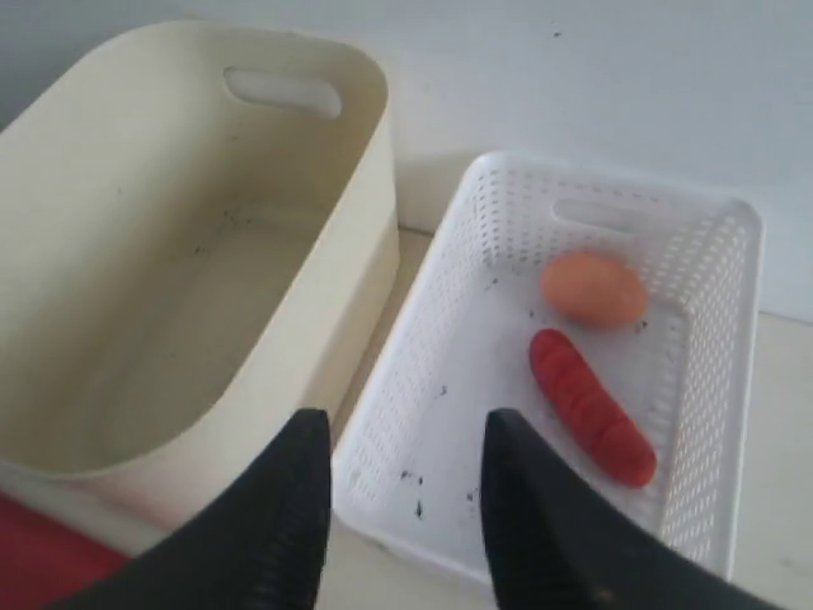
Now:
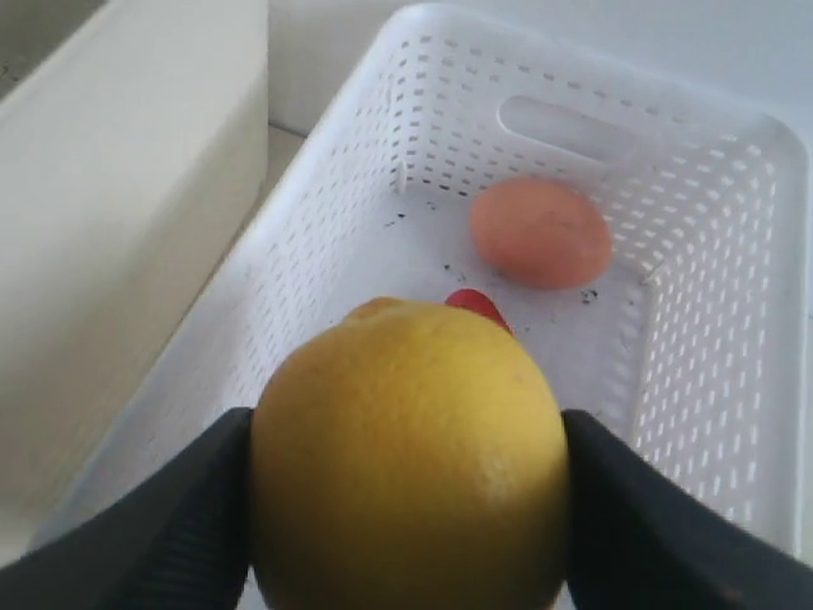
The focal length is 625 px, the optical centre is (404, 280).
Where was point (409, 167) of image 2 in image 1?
[496, 248]
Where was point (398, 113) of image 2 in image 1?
[483, 217]
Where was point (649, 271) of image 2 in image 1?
[684, 304]
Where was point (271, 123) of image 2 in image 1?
[399, 229]
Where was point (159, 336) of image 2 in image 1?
[347, 378]
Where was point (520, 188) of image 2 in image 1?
[575, 256]
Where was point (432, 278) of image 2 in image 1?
[522, 323]
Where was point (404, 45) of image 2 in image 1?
[480, 178]
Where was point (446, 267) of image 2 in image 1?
[531, 314]
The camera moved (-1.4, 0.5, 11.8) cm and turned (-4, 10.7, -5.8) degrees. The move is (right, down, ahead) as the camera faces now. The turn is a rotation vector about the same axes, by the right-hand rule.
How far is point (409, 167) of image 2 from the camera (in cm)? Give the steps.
In image 1: (496, 248)
Lens distortion: small
Corrected for the turn = (496, 248) rotated by (4, -10.7, 5.8) degrees = (384, 208)
Disparity in y = 208 - 167 = 41 px
Pixels from centre = 208 - 280 = -72 px
Depth = (focal length * move down - pixels from centre * move ahead) / disparity = (625 * 0.5 - (-72) * 11.8) / 41 = (312.5 - (-849.6)) / 41 = 1162.1 / 41 = 28.3 cm
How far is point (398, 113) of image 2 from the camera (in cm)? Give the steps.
In image 1: (483, 217)
Lens distortion: small
Corrected for the turn = (483, 217) rotated by (4, -10.7, 5.8) degrees = (374, 176)
Disparity in y = 176 - 113 = 63 px
Pixels from centre = 176 - 280 = -104 px
Depth = (focal length * move down - pixels from centre * move ahead) / disparity = (625 * 0.5 - (-104) * 11.8) / 63 = (312.5 - (-1227.2)) / 63 = 1539.7 / 63 = 24.4 cm
